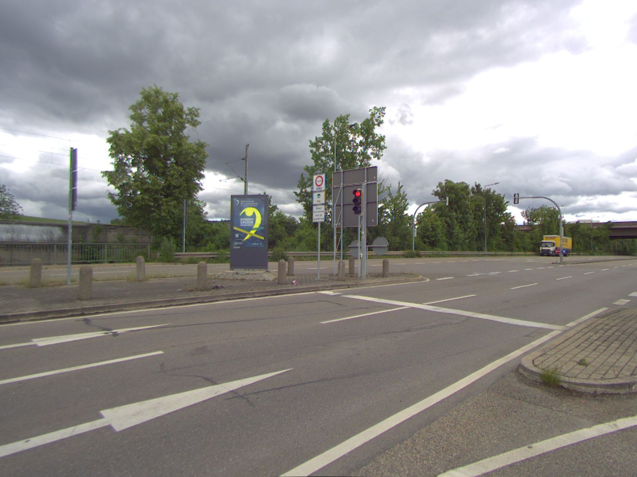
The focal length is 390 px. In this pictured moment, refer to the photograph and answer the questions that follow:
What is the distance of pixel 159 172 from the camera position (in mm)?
24378

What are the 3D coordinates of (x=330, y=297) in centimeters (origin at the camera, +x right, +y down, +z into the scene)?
(30, 143, 989)

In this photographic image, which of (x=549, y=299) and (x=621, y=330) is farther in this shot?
(x=549, y=299)

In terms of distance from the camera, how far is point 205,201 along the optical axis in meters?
46.0

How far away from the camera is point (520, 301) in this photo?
9.98 metres

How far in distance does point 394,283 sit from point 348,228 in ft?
81.6

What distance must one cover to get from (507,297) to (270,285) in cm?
654

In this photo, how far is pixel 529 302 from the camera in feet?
32.0

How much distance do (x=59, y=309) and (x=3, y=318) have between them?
0.84m

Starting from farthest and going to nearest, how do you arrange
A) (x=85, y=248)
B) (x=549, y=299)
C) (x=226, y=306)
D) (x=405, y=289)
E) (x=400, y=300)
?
(x=85, y=248), (x=405, y=289), (x=549, y=299), (x=400, y=300), (x=226, y=306)

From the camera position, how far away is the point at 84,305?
7.72 meters

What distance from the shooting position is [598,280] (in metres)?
16.6

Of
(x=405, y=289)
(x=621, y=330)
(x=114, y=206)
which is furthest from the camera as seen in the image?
(x=114, y=206)

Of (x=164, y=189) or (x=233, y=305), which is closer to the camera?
(x=233, y=305)

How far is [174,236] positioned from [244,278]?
13420 millimetres

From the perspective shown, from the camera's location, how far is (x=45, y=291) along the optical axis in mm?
9201

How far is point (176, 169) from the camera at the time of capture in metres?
24.0

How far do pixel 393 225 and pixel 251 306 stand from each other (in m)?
39.2

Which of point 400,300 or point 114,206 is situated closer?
point 400,300

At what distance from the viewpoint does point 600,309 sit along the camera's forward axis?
9.05 metres

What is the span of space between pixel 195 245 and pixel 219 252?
94.9 inches

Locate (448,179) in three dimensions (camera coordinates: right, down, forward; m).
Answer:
(18.08, -7.90, 54.34)

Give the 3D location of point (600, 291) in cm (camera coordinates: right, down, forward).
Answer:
(929, 169, 1281)
